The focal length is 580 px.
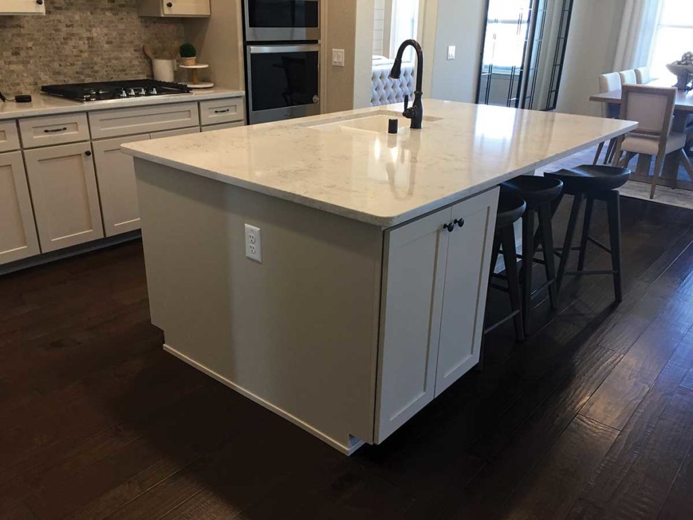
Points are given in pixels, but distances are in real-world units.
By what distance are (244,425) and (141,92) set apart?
2.38 meters

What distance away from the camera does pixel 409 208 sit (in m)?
1.56

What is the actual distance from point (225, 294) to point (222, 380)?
39 cm

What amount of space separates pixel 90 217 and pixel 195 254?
1.62 m

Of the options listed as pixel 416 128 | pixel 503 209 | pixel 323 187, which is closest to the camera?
pixel 323 187

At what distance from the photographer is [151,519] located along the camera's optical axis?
1.68m

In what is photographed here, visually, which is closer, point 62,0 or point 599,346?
point 599,346

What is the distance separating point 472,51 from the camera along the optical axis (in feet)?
17.8

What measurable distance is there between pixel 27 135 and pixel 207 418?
1971mm

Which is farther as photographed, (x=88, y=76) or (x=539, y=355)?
(x=88, y=76)

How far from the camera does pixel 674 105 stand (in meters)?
4.77

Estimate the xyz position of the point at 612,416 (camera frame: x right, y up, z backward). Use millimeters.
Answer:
(998, -589, -2176)

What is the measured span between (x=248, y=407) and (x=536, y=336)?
140 cm

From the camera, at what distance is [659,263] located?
11.9 ft

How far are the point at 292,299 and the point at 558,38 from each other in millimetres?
6636

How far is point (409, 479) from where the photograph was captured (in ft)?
6.07

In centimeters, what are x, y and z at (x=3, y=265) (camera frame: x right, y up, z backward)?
(-191, -3, -322)

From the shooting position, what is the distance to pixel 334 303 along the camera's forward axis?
70.3 inches

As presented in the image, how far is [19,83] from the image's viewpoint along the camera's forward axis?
3.52 metres

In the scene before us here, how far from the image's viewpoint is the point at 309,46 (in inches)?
168

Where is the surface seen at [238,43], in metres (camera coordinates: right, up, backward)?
(-0.73, 1.46, -3.92)

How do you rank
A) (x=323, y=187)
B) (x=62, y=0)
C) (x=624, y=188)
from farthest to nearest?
(x=624, y=188), (x=62, y=0), (x=323, y=187)

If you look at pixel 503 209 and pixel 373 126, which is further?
pixel 373 126
